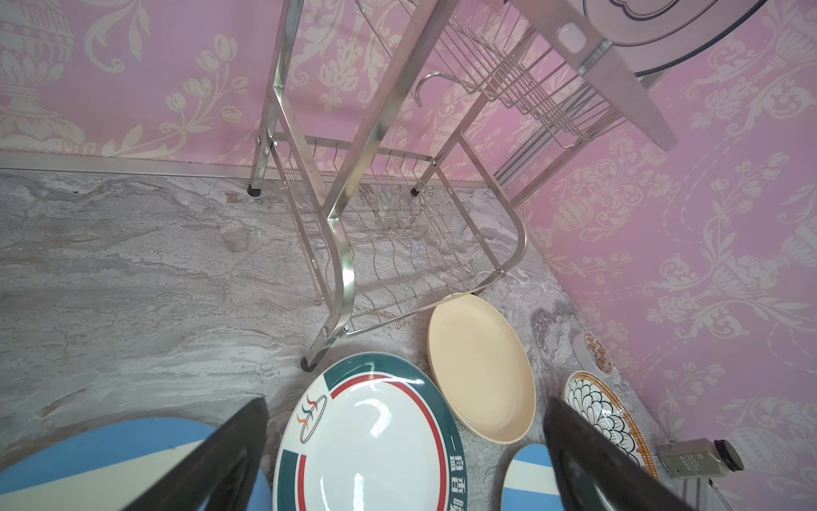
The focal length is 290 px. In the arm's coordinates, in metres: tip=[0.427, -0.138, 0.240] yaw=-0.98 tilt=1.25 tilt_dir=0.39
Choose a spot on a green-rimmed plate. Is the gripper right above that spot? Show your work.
Green-rimmed plate: pixel (370, 451)
Spot straight below the gripper: (262, 483)
Offset right in the picture: about 0.097 m
Offset up in the picture: about 0.028 m
Picture right, in the arm's axes = (cos(yaw), sin(yaw)) = (cos(-0.98), sin(-0.98)) = (0.557, -0.830)
Picture up, in the arm's axes = (-sin(yaw), cos(yaw)) = (0.830, 0.557)
Move = offset right * picture right + offset up * picture up = 0.097 * (0.557, -0.830) + 0.028 * (0.830, 0.557) = (0.077, -0.065) m
New position = tip + move = (0.427, -0.138) + (0.077, -0.065) = (0.504, -0.203) m
Length of the move = sqrt(0.077^2 + (-0.065)^2) = 0.101 m
Lined up (within 0.02 m)? 0.101 >= 0.02, so no
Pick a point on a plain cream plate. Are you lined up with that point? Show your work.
Plain cream plate: pixel (478, 359)
Spot straight below the gripper: (262, 483)
Offset right in the picture: about 0.273 m
Offset up in the picture: about 0.153 m
Picture right, in the arm's axes = (cos(yaw), sin(yaw)) = (cos(-0.98), sin(-0.98)) = (0.557, -0.830)
Picture up, in the arm's axes = (-sin(yaw), cos(yaw)) = (0.830, 0.557)
Move = offset right * picture right + offset up * picture up = 0.273 * (0.557, -0.830) + 0.153 * (0.830, 0.557) = (0.279, -0.141) m
New position = tip + move = (0.427, -0.138) + (0.279, -0.141) = (0.706, -0.279) m
Length of the move = sqrt(0.279^2 + (-0.141)^2) = 0.313 m
Lined up (within 0.02 m)? 0.313 >= 0.02, so no
